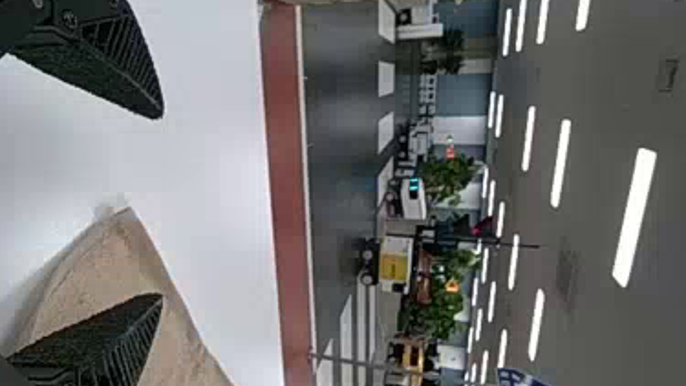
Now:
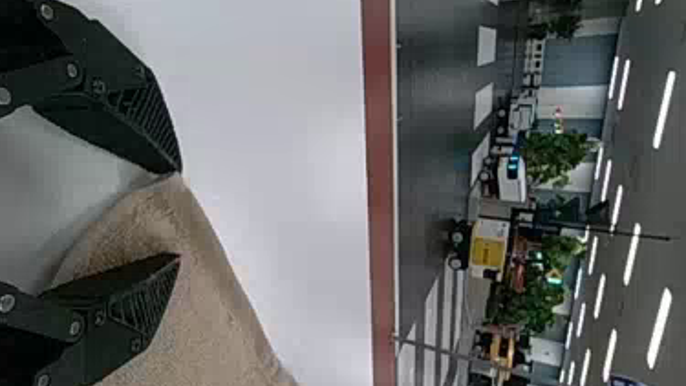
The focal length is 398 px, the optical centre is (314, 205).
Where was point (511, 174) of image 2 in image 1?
[412, 195]
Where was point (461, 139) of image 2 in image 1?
[367, 163]
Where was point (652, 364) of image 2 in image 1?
[533, 356]
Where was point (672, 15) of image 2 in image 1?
[529, 61]
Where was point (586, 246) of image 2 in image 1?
[479, 257]
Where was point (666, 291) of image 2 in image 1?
[540, 292]
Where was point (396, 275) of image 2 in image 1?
[311, 293]
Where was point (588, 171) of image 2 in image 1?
[476, 190]
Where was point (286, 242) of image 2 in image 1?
[207, 250]
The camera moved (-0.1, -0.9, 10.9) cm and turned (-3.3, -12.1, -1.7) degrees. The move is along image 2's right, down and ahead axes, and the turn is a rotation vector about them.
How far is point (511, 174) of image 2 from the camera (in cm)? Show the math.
Same point in image 1: (412, 195)
Lens distortion: small
Corrected for the turn = (412, 195) rotated by (3.3, 12.1, 1.7) degrees = (509, 175)
Disparity in x = 509 − 511 = -2 px, too small to triangulate
Estimated depth ≈ 670.8 cm
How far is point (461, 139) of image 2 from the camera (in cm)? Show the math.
Same point in image 1: (367, 163)
Lens distortion: small
Corrected for the turn = (367, 163) rotated by (3.3, 12.1, 1.7) degrees = (459, 140)
Disparity in x = 459 − 461 = -2 px, too small to triangulate
Estimated depth ≈ 534.0 cm
